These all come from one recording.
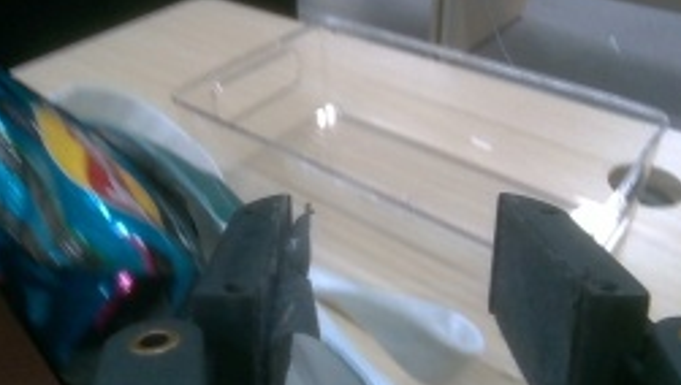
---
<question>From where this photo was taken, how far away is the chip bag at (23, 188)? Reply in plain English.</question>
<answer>In this image, the depth of the chip bag at (23, 188) is roughly 143 mm.</answer>
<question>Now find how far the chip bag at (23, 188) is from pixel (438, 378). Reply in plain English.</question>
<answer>Pixel (438, 378) and the chip bag at (23, 188) are 217 mm apart.</answer>
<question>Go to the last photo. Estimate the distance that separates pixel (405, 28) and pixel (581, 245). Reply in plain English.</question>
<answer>The 3D distance between pixel (405, 28) and pixel (581, 245) comes to 2130 mm.</answer>
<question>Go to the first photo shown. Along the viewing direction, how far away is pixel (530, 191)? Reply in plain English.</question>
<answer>From where the picture was taken, pixel (530, 191) is about 407 mm away.</answer>
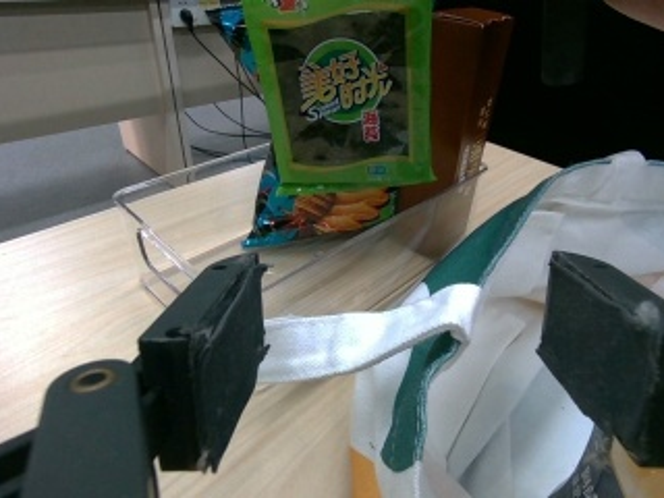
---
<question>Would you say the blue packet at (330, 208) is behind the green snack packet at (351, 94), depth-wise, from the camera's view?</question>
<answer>yes</answer>
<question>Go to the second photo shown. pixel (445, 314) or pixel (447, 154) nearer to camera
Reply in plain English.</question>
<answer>Depth-wise, of pixel (445, 314) and pixel (447, 154), the nearer is pixel (445, 314).</answer>
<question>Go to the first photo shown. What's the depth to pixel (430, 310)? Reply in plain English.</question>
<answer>Along the camera's viewing axis, pixel (430, 310) is 325 mm out.</answer>
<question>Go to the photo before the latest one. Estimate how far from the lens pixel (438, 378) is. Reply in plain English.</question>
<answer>The photo places pixel (438, 378) at a depth of 293 mm.</answer>
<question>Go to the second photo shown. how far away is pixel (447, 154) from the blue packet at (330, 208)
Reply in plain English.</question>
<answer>Measured point to point, the blue packet at (330, 208) and pixel (447, 154) are 101 mm apart.</answer>
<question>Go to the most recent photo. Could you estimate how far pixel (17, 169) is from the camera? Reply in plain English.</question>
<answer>Measured from the camera, pixel (17, 169) is 1898 mm away.</answer>
